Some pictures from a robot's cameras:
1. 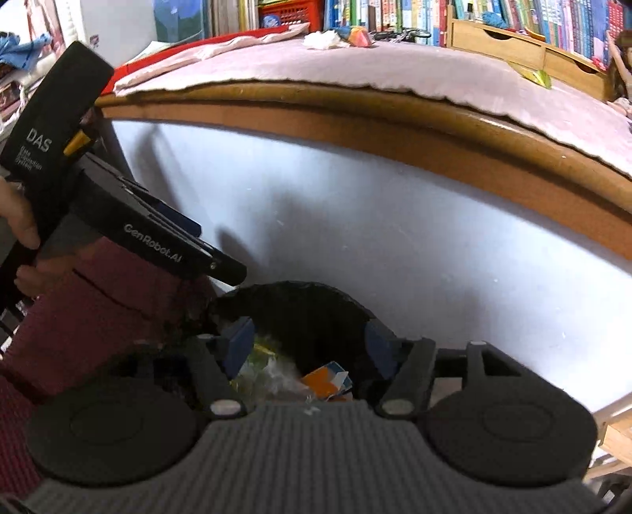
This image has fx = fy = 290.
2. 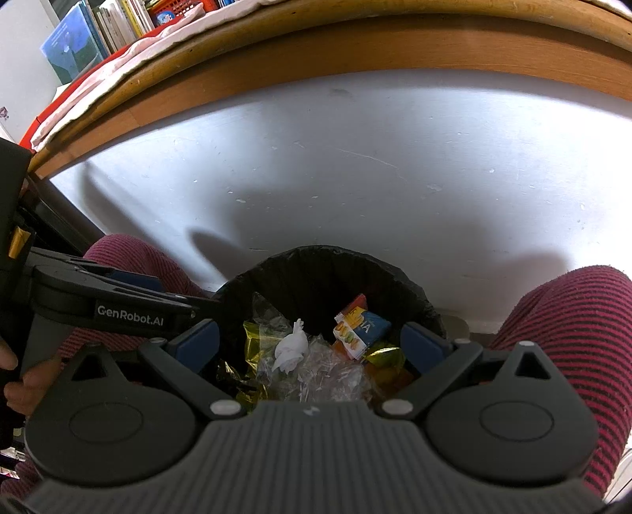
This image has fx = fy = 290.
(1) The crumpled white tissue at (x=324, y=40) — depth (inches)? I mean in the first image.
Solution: About 13.9 inches.
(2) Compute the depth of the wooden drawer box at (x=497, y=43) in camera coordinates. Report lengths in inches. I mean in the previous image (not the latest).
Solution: Close to 18.2 inches.
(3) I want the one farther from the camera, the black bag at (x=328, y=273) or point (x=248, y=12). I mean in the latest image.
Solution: The black bag at (x=328, y=273) is the more distant one.
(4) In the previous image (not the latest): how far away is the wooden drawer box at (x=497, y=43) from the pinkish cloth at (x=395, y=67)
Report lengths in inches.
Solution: approx 20.9 inches
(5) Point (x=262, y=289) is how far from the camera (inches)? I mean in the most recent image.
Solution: 13.4 inches or so.
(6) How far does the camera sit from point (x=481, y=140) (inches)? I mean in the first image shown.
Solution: 6.5 inches.
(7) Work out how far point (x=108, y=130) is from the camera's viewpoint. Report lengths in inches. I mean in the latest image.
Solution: 11.3 inches from the camera.
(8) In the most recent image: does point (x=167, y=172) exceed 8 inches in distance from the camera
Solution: Yes.
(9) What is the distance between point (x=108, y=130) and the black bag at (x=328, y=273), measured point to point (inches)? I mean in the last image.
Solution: Somewhere around 13.3 inches.
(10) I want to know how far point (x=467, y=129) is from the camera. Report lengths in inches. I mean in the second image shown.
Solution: The camera is 7.9 inches from point (x=467, y=129).
